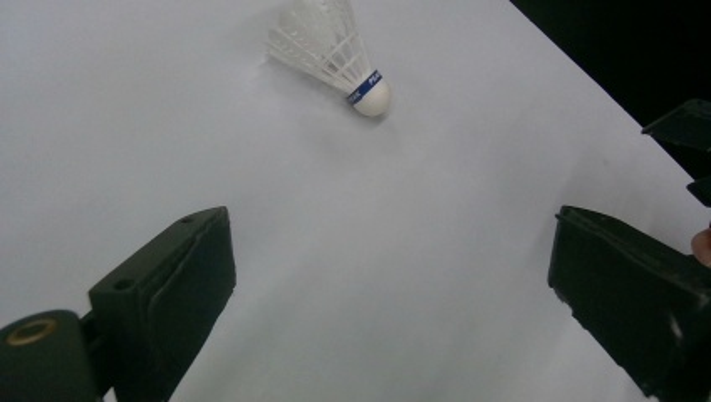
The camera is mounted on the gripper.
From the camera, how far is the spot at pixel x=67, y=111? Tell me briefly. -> It's about 17.9 cm away.
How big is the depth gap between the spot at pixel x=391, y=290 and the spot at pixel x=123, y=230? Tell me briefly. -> 3.4 cm, approximately.
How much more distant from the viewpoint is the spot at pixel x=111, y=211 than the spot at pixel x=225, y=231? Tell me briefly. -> 8.3 cm behind.
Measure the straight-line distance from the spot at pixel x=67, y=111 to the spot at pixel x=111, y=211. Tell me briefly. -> Roughly 5.8 cm.
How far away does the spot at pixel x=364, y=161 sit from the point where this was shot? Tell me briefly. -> Maybe 22.8 cm.
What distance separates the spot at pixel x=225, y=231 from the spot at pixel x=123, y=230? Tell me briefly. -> ~11.3 cm
